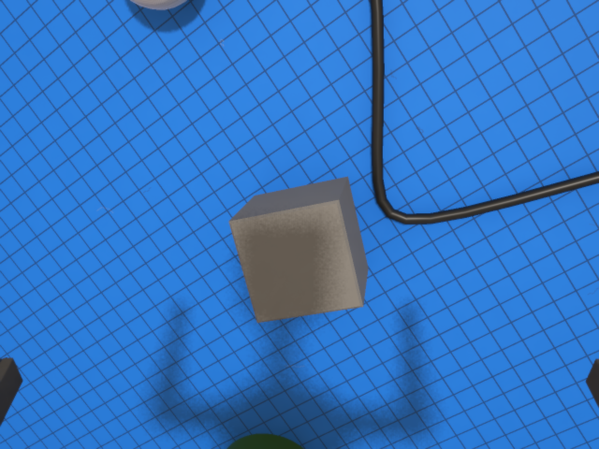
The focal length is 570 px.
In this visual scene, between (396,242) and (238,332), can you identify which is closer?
(396,242)

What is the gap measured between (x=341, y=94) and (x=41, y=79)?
5.72 inches

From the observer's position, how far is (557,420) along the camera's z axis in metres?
0.28

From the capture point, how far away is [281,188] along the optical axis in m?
0.27

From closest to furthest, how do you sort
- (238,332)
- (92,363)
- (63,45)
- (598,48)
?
(598,48) < (63,45) < (238,332) < (92,363)

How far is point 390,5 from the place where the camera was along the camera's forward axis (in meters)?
0.24

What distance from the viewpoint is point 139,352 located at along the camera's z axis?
31.1 centimetres

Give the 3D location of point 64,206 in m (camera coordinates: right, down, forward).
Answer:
(-0.121, -0.009, 0.292)

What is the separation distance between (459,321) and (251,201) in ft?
0.38

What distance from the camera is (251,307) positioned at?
0.29 m

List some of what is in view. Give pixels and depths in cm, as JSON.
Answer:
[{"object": "block", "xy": [301, 251], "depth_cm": 22.9}]

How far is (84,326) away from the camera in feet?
1.02

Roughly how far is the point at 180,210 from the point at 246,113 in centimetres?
5.9

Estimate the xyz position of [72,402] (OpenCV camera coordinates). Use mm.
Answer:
(-131, 103, 328)

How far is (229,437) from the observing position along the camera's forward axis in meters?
0.32

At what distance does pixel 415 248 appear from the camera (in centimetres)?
26.8

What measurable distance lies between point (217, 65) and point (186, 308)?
12.5 centimetres

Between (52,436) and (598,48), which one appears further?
(52,436)
